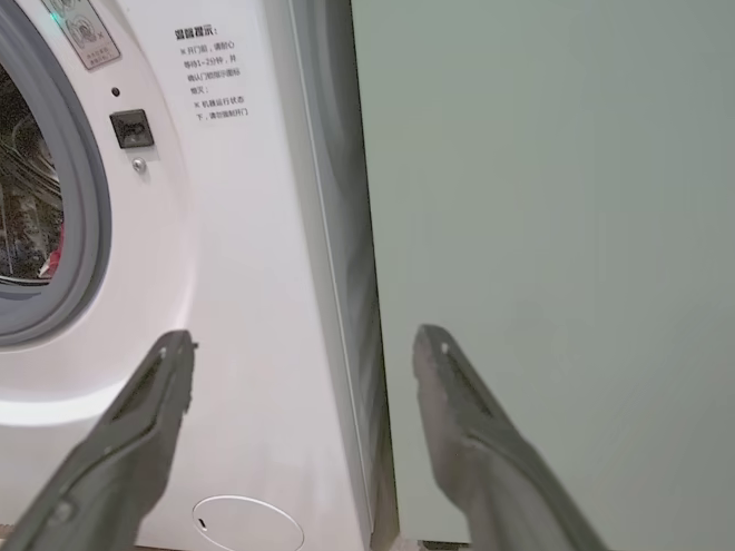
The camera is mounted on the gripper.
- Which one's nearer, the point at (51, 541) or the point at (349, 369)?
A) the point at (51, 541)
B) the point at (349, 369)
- A
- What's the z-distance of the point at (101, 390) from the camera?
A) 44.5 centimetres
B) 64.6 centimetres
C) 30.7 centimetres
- A
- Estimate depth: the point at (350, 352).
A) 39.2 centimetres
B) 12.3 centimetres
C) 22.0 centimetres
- A
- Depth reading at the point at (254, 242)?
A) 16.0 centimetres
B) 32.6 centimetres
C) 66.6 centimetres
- B
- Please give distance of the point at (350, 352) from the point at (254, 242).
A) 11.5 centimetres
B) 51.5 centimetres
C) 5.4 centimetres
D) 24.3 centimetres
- A
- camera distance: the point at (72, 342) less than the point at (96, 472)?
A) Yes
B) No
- B
